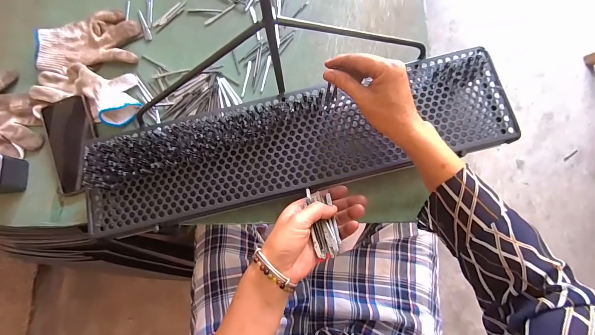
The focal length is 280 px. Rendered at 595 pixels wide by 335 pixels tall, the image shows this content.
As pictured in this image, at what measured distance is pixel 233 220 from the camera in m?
0.44

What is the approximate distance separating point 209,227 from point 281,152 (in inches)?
9.54

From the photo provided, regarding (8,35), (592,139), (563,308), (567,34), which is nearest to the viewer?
(563,308)

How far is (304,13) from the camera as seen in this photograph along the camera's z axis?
521 mm

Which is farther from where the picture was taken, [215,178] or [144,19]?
[144,19]

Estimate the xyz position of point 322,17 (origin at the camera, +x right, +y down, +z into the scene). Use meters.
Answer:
(0.045, -0.274, 0.518)

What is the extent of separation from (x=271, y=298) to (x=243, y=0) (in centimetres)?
51.1

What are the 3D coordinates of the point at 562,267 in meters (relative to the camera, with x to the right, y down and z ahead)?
(0.260, 0.098, 0.279)

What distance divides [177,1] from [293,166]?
40.9cm

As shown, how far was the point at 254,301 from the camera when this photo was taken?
0.31 metres

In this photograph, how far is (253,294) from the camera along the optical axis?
1.007 feet

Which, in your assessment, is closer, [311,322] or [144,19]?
[311,322]

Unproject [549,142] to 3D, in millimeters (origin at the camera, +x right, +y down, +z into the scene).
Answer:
(979, -98, 1103)

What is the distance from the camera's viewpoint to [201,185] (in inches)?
15.50

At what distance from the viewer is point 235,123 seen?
15.67 inches

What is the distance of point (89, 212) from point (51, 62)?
30.3 cm

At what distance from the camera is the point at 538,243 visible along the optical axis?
286mm

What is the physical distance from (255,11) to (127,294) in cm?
103.4

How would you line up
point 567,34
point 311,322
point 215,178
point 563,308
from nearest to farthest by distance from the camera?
point 563,308, point 215,178, point 311,322, point 567,34

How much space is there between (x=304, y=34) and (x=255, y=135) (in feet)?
0.77

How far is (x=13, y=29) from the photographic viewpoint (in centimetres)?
52.8

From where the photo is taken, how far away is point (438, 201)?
0.34 metres

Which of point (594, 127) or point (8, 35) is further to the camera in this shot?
point (594, 127)
